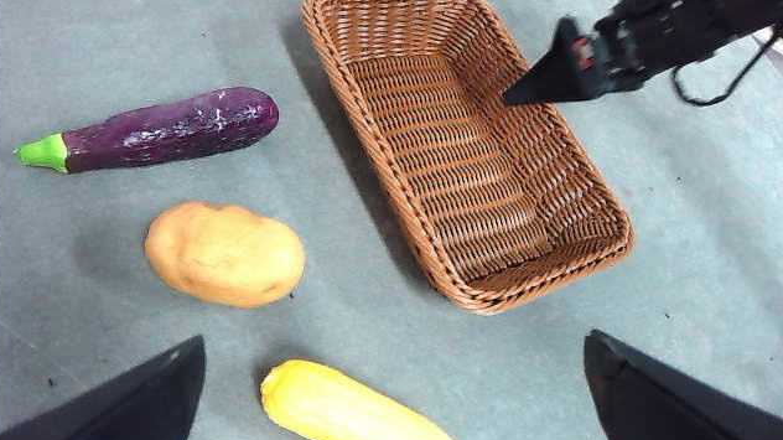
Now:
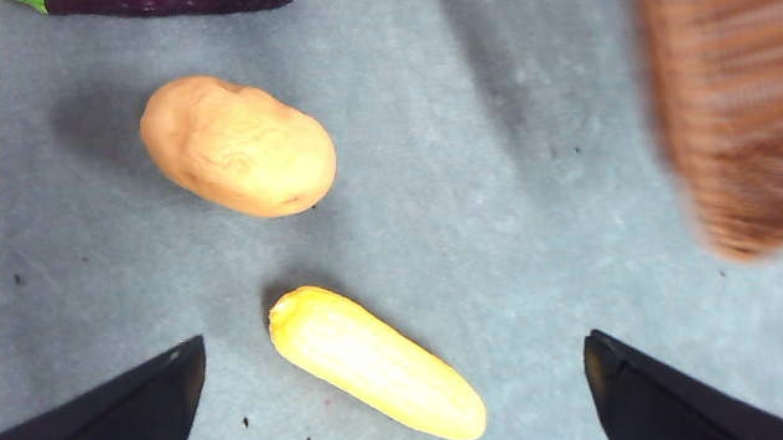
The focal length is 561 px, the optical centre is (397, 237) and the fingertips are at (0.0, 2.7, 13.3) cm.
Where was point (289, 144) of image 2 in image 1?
[264, 243]
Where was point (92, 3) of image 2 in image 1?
[101, 160]
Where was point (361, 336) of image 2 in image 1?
[340, 394]
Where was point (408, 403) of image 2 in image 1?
out of view
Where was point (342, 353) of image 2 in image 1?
[325, 410]
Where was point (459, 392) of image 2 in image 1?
[433, 436]
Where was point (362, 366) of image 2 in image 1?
[343, 420]
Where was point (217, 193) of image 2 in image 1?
[209, 291]
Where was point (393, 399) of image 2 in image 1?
out of view
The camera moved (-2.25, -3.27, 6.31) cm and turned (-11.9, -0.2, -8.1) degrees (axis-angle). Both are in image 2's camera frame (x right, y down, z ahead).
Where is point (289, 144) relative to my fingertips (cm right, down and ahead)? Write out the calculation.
Match in image 1: (264, 243)
Lens distortion: small
Without the rotation = (264, 243) rotated by (11.9, 0.2, 8.1) degrees = (272, 106)
Parallax in y = 106 - 144 = -38 px
Pixels from centre = 106 - 237 = -131 px
Depth = (focal length · move down - pixels from centre · move ahead) / parallax = (561 · (-3.27) - (-131) · 6.31) / (-38) = (-1834.47 - (-826.61)) / (-38) = -1007.86 / (-38) = 26.5 cm
Right of the camera = (x - centre x) · depth / focal length = (289 - 397) · 26.5 / 561 = -5.1 cm
Down from the camera = (y - centre y) · depth / focal length = (144 - 237) · 26.5 / 561 = -4.4 cm
From the fingertips = (right, down, depth) - fingertips = (-5.1, -4.4, 26.5) - (0.0, 2.7, 13.3) = (-5.1, -7.1, 13.2) cm
Is that point where the fingertips would close? no
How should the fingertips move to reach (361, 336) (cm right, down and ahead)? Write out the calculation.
Match in image 1: (340, 394)
Lens distortion: small
Without the rotation = (340, 394) rotated by (11.9, 0.2, 8.1) degrees = (331, 265)
Parallax in y = 265 - 336 = -71 px
Pixels from centre = 265 - 237 = 28 px
Depth = (focal length · move down - pixels from centre · move ahead) / parallax = (561 · (-3.27) - 28 · 6.31) / (-71) = (-1834.47 - 176.68) / (-71) = -2011.15 / (-71) = 28.3 cm
Right of the camera = (x - centre x) · depth / focal length = (361 - 397) · 28.3 / 561 = -1.8 cm
Down from the camera = (y - centre y) · depth / focal length = (336 - 237) · 28.3 / 561 = 5.0 cm
From the fingertips = (right, down, depth) - fingertips = (-1.8, 5.0, 28.3) - (0.0, 2.7, 13.3) = (-1.8, 2.3, 15.0) cm
Is that point where the fingertips would close? no
